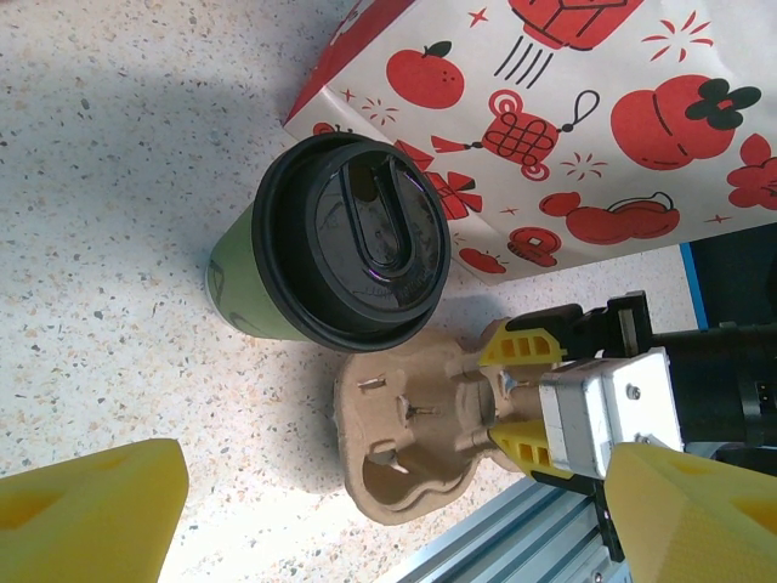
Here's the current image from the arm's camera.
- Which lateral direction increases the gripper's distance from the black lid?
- Right.
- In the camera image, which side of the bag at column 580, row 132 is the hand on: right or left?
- Left.
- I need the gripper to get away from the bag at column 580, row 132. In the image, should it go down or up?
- Down.
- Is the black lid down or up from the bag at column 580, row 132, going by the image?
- Down.
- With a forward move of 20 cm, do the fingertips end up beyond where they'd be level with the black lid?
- Yes.
